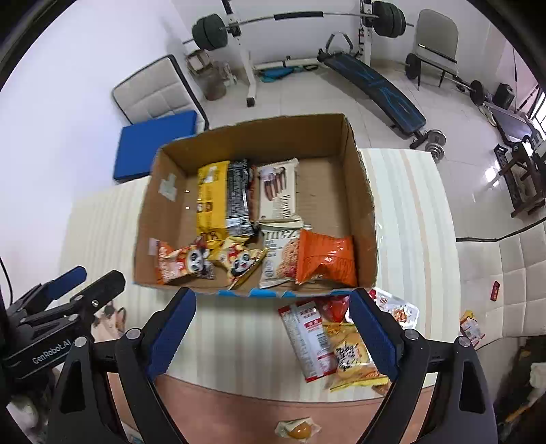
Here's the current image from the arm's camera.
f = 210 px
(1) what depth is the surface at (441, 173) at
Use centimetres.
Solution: 100.7
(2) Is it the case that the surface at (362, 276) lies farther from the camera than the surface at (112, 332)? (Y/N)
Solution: N
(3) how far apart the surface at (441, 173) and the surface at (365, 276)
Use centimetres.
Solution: 134.3
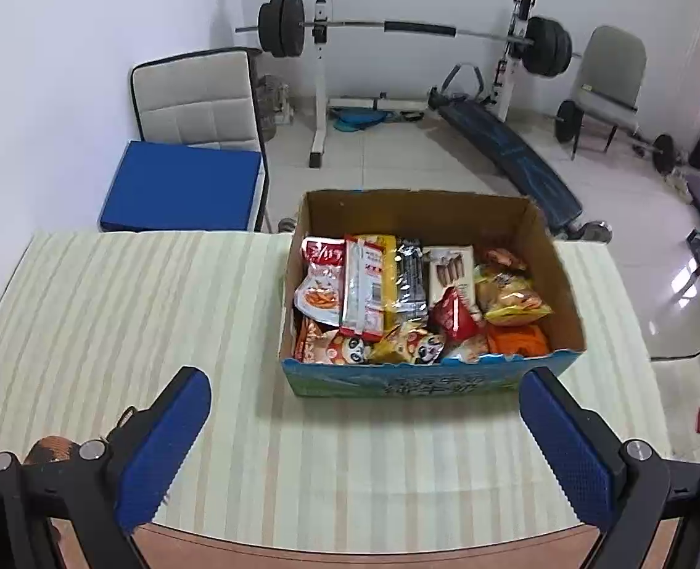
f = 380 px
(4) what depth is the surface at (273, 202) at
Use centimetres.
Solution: 169.5
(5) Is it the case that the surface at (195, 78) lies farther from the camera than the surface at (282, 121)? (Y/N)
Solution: N
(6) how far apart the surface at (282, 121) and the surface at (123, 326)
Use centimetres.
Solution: 189.0
